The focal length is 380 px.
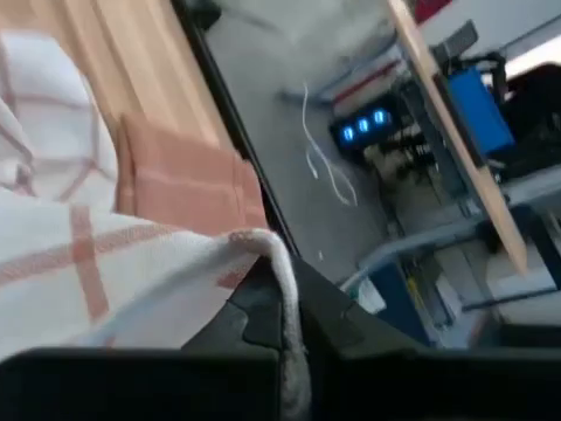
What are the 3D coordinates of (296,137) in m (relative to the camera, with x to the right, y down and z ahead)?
(0.094, -0.471, 2.461)

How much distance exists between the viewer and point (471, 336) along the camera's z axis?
139.44 inches

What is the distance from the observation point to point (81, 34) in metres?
0.388

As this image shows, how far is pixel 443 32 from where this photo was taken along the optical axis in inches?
204.50

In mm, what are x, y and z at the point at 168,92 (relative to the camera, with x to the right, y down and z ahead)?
(-142, -149, 468)

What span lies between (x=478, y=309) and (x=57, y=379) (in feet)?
13.061

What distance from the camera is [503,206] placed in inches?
97.30

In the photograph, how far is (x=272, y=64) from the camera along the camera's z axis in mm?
2596

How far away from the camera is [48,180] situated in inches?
11.42

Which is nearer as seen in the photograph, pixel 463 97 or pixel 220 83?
pixel 220 83

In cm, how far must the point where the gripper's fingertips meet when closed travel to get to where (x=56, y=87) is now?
28.2

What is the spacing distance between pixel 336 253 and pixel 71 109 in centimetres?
208.3

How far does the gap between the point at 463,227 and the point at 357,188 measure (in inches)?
31.10

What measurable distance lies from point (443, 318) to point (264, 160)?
2.134 m

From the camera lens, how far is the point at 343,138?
116.95 inches

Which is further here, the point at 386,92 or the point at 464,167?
the point at 386,92

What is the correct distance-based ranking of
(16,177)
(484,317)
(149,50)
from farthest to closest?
(484,317) → (149,50) → (16,177)

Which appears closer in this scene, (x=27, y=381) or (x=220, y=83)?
(x=27, y=381)

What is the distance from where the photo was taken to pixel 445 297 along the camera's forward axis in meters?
3.304

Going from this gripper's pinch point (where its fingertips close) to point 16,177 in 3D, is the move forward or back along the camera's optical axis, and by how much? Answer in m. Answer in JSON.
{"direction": "forward", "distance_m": 0.155}

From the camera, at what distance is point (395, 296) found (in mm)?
470

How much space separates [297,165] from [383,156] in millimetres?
1636

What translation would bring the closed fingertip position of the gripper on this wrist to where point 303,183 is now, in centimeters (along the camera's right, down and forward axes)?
(12.9, -18.4, 219.1)

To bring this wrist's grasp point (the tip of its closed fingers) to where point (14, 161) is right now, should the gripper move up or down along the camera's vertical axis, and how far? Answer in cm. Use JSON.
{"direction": "up", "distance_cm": 5.5}

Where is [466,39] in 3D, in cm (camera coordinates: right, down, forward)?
(234.3, -217.1, 500.6)

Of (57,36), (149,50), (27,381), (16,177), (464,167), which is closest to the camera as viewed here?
(27,381)

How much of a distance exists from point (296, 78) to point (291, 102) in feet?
1.027
